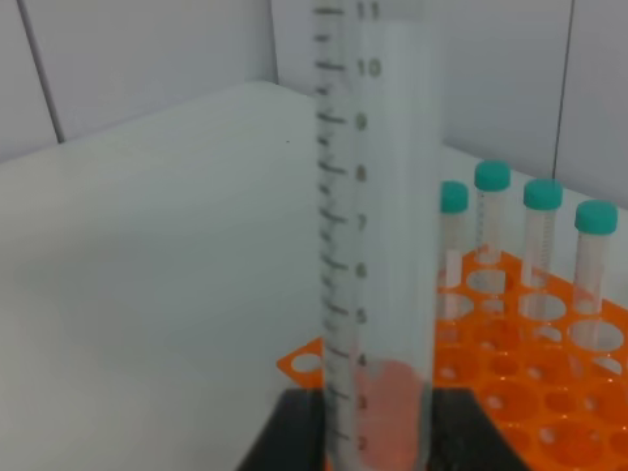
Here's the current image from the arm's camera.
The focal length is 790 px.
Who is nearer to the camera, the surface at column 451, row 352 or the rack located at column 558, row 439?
The rack located at column 558, row 439
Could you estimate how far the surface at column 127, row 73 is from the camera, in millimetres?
896 millimeters
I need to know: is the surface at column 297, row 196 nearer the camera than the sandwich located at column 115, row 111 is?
Not in the image
